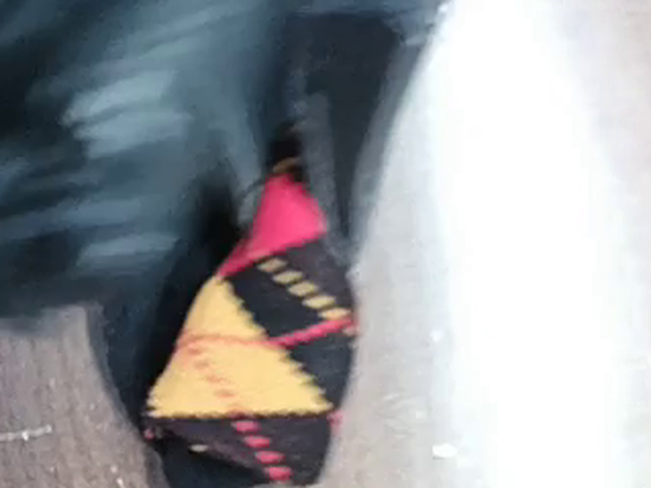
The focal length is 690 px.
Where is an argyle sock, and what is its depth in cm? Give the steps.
Location: (247, 393)
Edges: (223, 461), (323, 215)
Size in the image = sqrt((323 - 223)^2 + (461 - 215)^2) = 266 px
Actual size: about 5.8 cm
Depth = focal length * actual size / size in the image = 690 * 5.8 / 266 = 15.0 cm
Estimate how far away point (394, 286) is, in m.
0.187
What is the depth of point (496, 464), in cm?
18.0
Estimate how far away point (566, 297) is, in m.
0.190
